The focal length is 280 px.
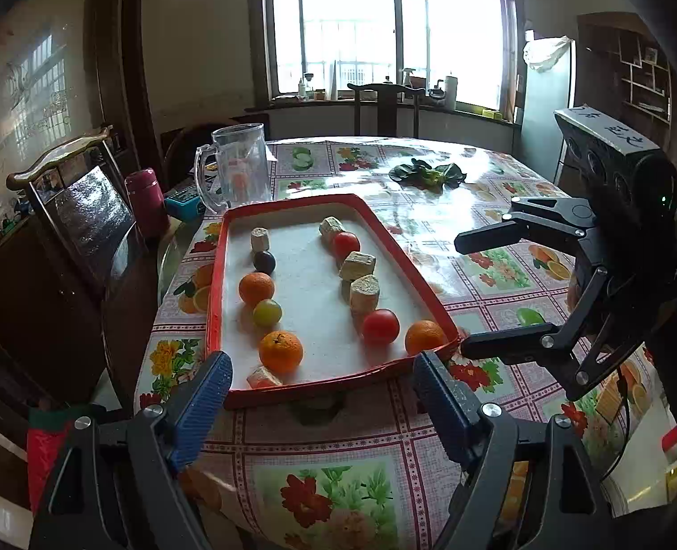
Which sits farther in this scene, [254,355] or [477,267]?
[477,267]

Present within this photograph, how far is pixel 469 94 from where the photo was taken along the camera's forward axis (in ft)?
4.917

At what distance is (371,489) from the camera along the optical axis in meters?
0.144

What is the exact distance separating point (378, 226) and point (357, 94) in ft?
4.656

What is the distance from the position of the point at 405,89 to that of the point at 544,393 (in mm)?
1702

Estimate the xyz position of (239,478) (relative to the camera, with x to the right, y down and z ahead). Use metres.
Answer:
(-0.069, 0.146, 0.148)

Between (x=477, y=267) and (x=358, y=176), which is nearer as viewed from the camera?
(x=477, y=267)

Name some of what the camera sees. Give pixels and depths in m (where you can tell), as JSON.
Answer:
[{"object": "red-rimmed white tray", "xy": [291, 391], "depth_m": 0.179}, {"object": "clear plastic jug", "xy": [242, 170]}, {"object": "dark plum", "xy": [264, 262], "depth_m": 0.306}, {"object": "blue box", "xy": [184, 206], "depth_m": 0.410}, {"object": "green grape", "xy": [267, 312], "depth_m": 0.243}, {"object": "pink bottle", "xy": [146, 201], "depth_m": 0.409}]

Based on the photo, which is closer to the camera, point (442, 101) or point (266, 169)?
point (266, 169)

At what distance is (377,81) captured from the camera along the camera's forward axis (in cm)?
152.1

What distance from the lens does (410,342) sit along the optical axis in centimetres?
21.8

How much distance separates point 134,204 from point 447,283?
21.14 inches

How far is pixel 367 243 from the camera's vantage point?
0.365 meters

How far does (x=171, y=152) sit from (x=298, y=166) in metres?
1.572

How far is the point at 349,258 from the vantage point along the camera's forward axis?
0.951ft

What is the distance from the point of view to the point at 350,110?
1481 mm

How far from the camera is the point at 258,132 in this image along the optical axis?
35.2 cm

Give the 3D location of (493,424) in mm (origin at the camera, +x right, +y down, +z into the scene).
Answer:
(47, 44, 64)
